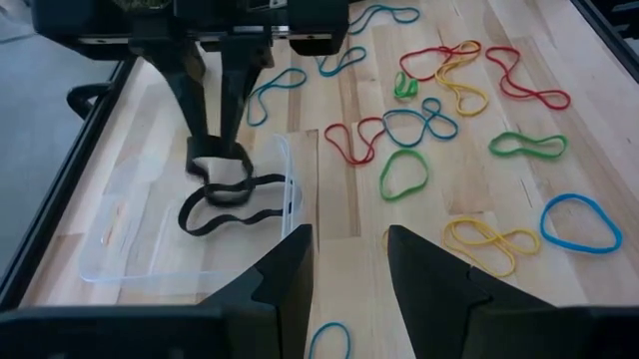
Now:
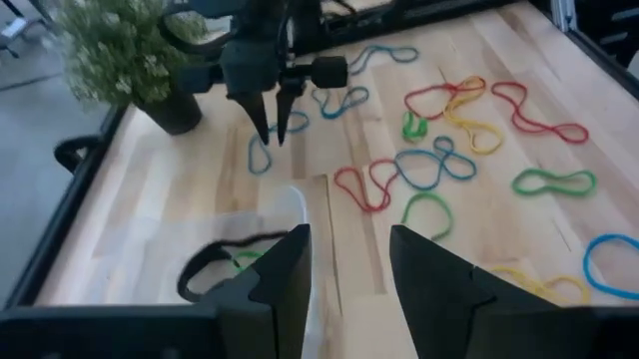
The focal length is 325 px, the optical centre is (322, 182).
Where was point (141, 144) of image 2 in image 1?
[149, 92]
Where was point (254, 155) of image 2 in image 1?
[252, 108]
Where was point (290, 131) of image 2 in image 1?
[288, 86]
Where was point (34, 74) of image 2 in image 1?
hidden
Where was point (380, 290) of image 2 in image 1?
[355, 233]
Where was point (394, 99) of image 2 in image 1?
[390, 60]
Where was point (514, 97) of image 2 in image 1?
[506, 62]
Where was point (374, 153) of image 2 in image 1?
[365, 111]
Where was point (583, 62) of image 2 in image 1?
[582, 29]
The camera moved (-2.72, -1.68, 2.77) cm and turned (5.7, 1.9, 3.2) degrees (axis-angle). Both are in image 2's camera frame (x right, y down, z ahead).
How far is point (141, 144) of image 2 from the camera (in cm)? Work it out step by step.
Match in image 1: (149, 92)
Lens distortion: small
Without the rotation = (149, 92) rotated by (-5.7, -1.9, -3.2) degrees = (135, 135)
Disparity in y = 135 − 144 = -9 px, too small to triangulate
Estimated depth ≈ 52.0 cm
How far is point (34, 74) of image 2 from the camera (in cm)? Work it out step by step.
Match in image 1: hidden, so can't triangulate
Estimated depth ≈ 286.5 cm
